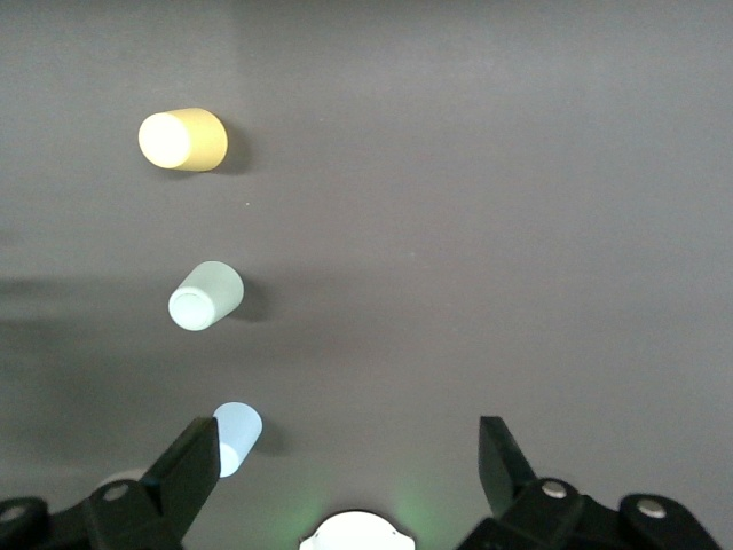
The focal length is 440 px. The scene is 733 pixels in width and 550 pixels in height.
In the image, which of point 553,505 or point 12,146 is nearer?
point 553,505

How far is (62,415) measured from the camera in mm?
674

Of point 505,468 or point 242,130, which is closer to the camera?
point 505,468

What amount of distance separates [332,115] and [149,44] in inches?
8.99

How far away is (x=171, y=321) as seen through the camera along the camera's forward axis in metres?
0.623

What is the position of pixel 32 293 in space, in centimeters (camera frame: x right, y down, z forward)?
(-47.2, 2.4, 61.5)

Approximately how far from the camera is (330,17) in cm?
50.2

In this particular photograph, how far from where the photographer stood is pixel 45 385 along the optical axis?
2.162ft

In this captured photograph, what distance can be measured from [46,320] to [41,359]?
65mm

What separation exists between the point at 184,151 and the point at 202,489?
418mm

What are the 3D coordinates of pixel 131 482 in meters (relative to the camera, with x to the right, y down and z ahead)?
(-0.059, 0.051, 0.109)

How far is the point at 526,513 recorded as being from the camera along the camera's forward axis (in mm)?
98

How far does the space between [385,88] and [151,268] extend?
38.7cm

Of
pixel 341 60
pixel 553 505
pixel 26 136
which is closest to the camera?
pixel 553 505

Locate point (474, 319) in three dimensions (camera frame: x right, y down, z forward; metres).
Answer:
(0.145, 0.058, 0.611)

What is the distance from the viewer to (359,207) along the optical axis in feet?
1.865

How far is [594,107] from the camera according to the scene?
52.5 cm

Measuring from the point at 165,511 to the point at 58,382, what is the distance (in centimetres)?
68.5

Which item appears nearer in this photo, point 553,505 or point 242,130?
point 553,505

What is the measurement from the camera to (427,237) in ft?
1.897

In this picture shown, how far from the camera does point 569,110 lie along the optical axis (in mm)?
527

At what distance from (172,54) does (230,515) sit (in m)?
0.688

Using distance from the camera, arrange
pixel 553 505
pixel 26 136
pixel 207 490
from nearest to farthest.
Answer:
pixel 553 505, pixel 207 490, pixel 26 136
